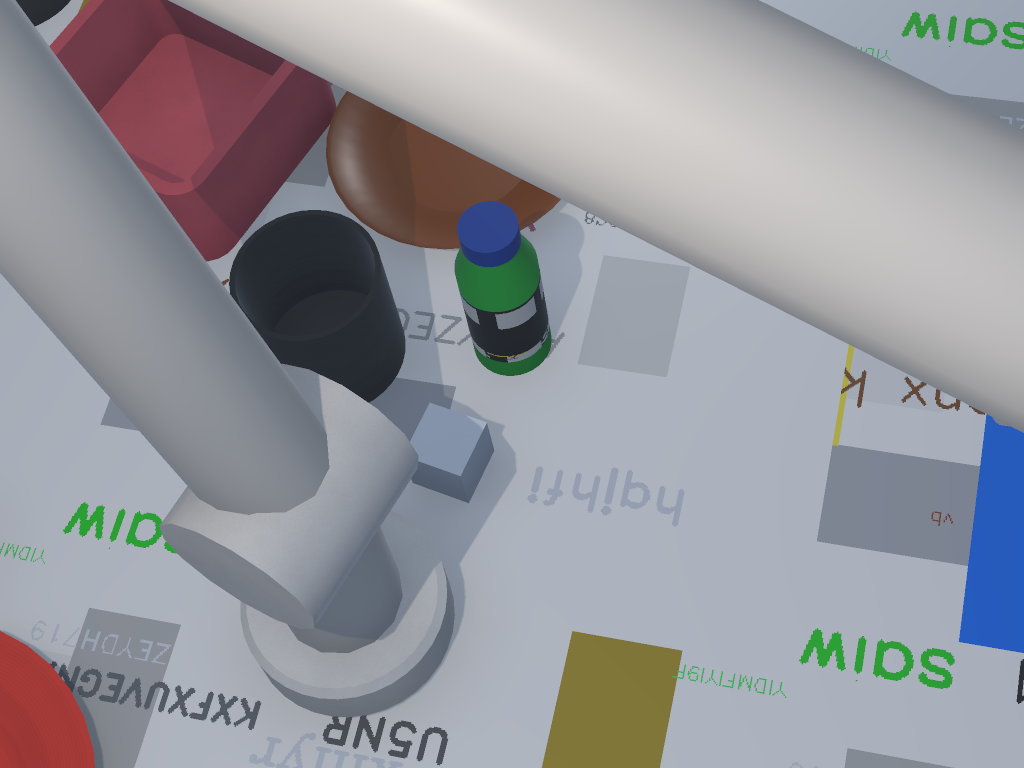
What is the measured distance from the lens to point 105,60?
3.486 feet

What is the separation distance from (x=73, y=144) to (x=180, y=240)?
0.070m

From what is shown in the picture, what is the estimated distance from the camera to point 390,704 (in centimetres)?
87.9

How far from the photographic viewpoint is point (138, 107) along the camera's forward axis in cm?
107.8

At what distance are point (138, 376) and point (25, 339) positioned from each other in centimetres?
37.8

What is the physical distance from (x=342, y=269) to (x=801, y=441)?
10.29 inches

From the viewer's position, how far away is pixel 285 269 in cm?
96.9

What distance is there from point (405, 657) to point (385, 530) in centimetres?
6.7

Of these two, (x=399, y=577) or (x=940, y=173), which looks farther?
(x=399, y=577)

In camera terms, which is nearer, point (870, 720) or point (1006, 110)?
point (870, 720)

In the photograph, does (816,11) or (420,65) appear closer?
(420,65)

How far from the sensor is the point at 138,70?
109.1 centimetres

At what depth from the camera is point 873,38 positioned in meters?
1.047

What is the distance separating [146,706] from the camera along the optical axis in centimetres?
90.0

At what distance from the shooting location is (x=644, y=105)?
382mm

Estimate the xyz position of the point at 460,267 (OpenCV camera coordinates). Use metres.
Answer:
(-0.026, -0.058, 0.899)

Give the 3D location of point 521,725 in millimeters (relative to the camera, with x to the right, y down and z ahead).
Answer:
(5, 165, 874)
